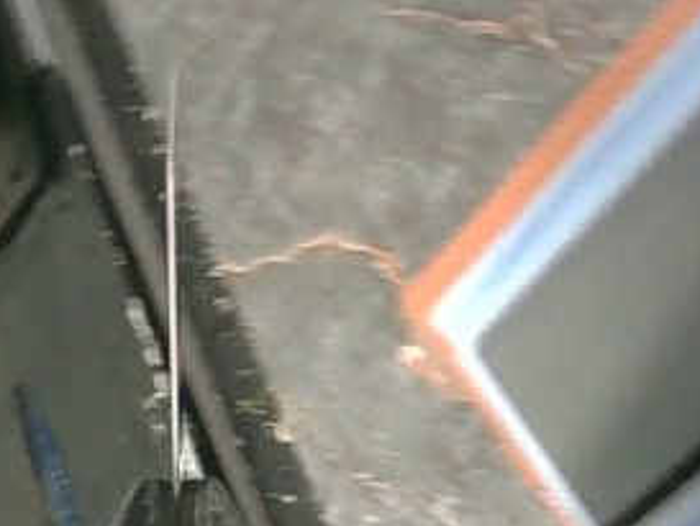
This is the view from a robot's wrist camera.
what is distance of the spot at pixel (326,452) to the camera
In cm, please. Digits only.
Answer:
28.2
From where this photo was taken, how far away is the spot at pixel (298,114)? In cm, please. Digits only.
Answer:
31.6
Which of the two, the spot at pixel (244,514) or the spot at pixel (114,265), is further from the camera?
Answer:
spot at pixel (114,265)
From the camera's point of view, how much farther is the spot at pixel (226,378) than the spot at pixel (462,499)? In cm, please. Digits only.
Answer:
6.4
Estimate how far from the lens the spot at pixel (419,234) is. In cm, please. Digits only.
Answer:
27.7
